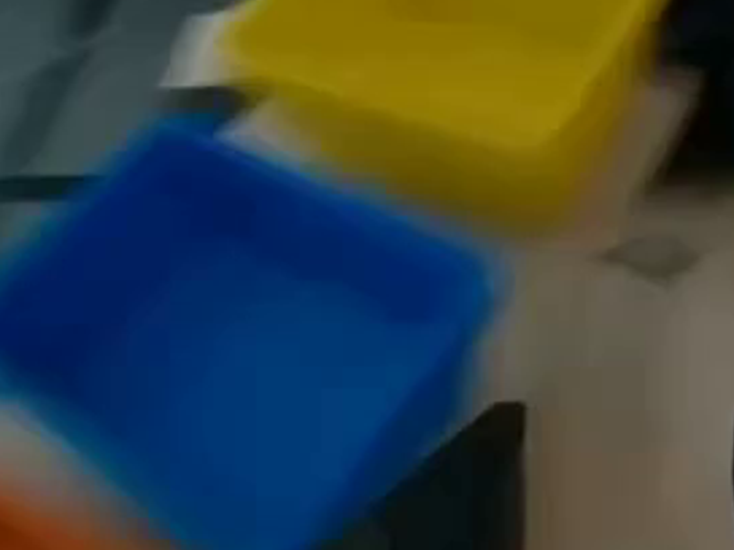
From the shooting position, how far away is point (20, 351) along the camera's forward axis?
34.1cm

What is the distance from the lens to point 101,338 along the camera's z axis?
359 mm

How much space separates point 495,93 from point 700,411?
7.65 inches

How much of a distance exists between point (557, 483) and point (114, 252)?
23.4 cm

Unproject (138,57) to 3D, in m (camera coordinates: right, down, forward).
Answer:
(-0.522, -0.515, 2.258)

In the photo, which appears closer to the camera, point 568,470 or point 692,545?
point 692,545

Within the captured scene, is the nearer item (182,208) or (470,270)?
(470,270)

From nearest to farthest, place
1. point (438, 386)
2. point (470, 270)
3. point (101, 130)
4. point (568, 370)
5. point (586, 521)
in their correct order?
1. point (438, 386)
2. point (470, 270)
3. point (586, 521)
4. point (568, 370)
5. point (101, 130)

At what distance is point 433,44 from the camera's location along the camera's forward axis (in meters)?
0.414

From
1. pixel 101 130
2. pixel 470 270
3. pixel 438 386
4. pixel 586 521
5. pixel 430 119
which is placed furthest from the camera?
pixel 101 130

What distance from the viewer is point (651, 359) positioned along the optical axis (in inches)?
17.85

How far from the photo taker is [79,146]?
2138 mm

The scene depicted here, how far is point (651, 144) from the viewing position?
1.198 ft

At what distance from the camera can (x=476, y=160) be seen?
0.334 meters

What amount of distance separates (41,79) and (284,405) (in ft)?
7.147

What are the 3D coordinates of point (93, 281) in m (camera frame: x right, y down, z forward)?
(-0.097, 0.003, 0.350)

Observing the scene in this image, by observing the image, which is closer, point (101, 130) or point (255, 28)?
point (255, 28)

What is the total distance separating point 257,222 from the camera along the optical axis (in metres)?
0.357

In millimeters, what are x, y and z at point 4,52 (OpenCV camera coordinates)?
(-873, -550, 2425)

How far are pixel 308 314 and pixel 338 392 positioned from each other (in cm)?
3.8

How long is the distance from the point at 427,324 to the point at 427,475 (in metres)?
0.244

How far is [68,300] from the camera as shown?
1.140 feet

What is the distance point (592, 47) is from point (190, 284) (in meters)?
0.200
